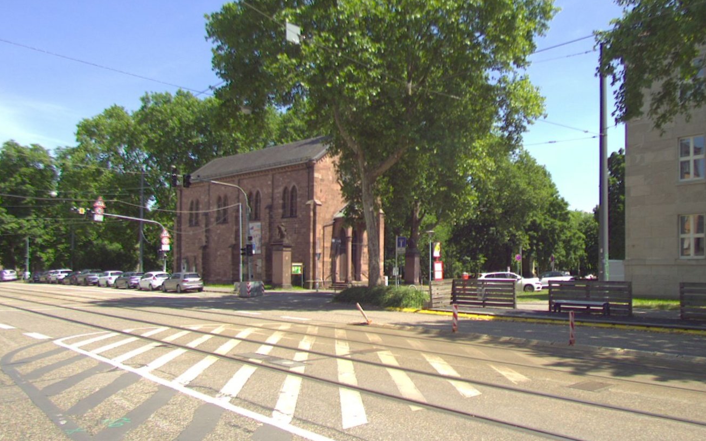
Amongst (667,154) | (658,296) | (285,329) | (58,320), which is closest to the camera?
(285,329)

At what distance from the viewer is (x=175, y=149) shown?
65.3m

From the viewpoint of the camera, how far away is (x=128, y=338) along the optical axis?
424 inches

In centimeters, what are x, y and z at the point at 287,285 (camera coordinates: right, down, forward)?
(-472, 461, 3943)

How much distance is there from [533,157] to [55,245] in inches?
2736

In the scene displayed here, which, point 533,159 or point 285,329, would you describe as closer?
point 285,329

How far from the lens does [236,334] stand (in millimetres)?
11491

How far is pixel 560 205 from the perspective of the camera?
2474 inches

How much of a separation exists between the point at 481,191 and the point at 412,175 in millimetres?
25005

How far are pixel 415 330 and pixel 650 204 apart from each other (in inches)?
716

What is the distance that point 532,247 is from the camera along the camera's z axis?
2470 inches

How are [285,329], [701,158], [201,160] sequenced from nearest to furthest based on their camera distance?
[285,329] < [701,158] < [201,160]

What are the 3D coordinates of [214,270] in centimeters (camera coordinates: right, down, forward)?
(-1247, 446, 5002)

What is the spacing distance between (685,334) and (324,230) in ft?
105

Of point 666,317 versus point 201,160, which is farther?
point 201,160

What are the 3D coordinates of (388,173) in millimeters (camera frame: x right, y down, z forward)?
(2132, -2691, 32253)

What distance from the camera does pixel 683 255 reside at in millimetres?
23184

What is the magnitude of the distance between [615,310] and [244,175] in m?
36.3

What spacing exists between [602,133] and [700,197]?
5.90 metres

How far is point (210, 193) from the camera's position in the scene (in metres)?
51.1

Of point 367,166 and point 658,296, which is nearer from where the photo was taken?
point 658,296

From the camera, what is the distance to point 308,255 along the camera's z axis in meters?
41.1

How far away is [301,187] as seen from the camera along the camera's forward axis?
4270 cm
